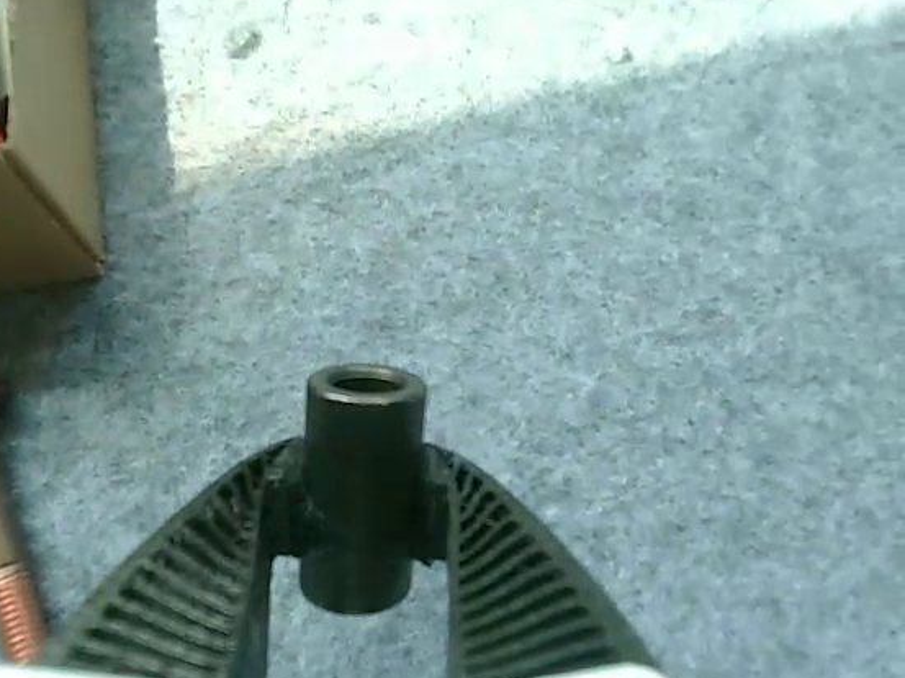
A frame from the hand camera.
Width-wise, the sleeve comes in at eighteen millimetres.
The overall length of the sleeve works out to thirty-eight millimetres.
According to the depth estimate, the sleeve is one hundred five millimetres from the camera.
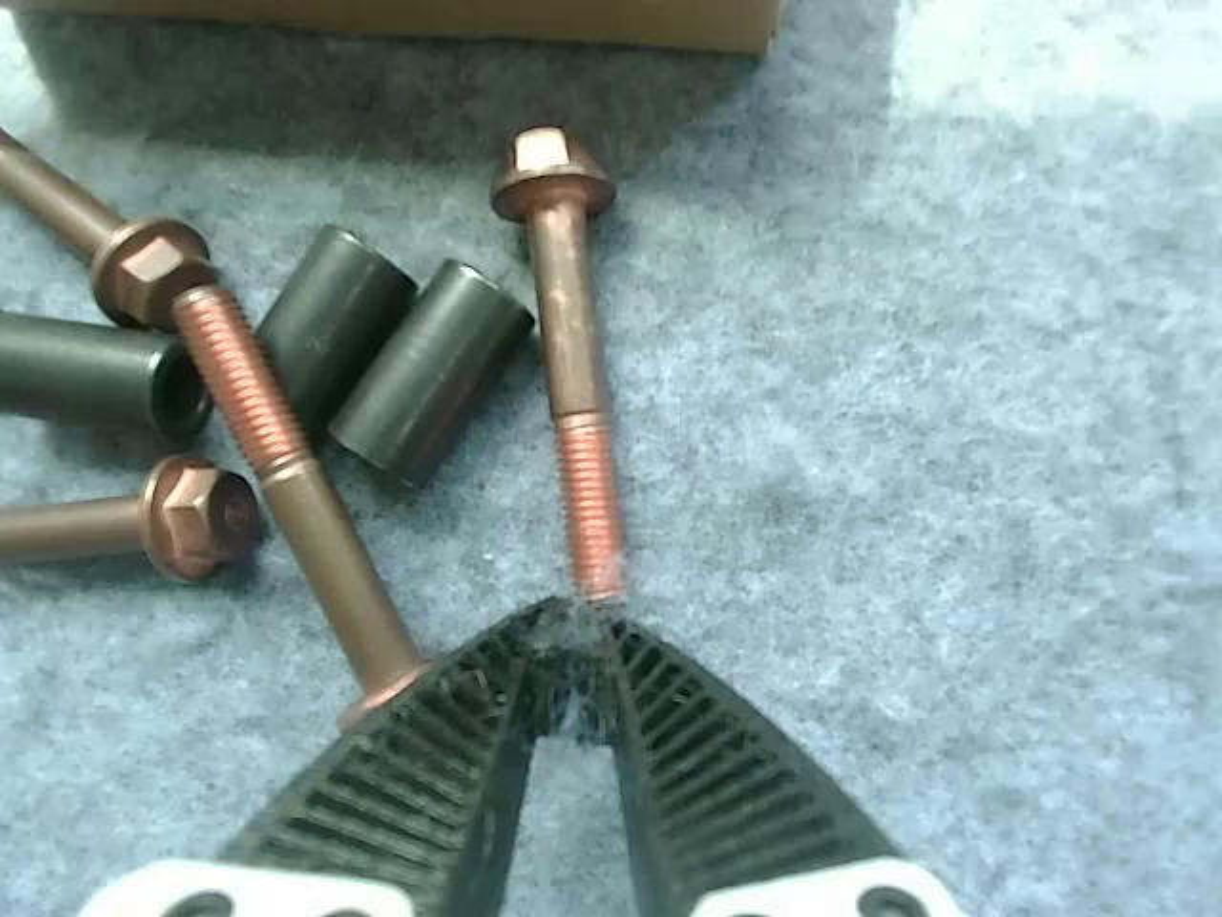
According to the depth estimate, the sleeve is one hundred thirty-six millimetres from the camera.
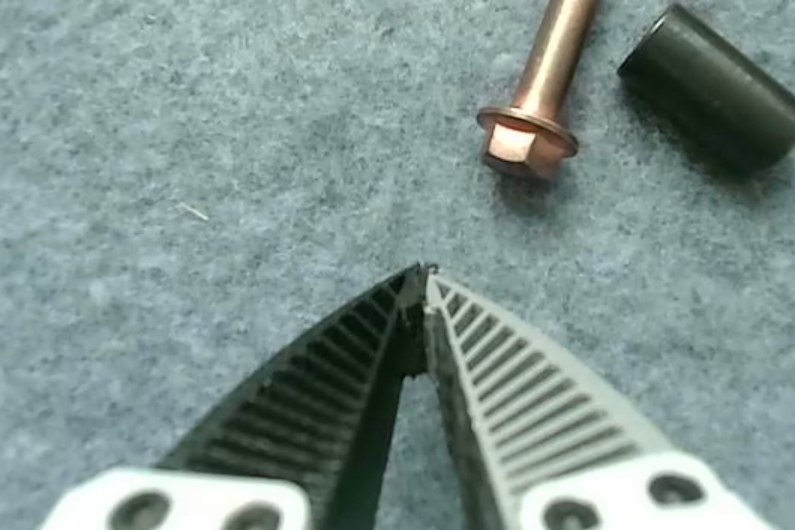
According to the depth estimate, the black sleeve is one hundred twenty-seven millimetres from the camera.
